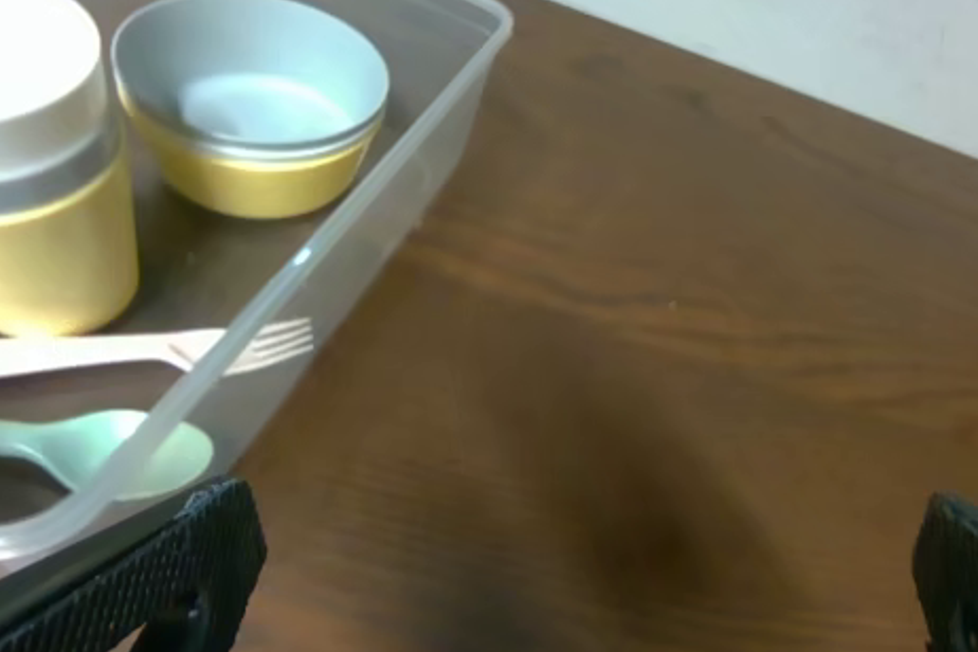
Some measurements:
Operator: Looking at the image, how far left or right of the fingertips is the cup at pixel column 252, row 79?
Robot: left 17.6 cm
Operator: Looking at the image, how far left or right of the fingertips is the spoon?
Robot: left 17.6 cm
Operator: Looking at the image, how far left or right of the fingertips is the container at pixel column 291, row 269?
Robot: left 8.7 cm
Operator: How far does the hand need to go straight ahead to be even with the spoon?
Robot: around 11.8 cm
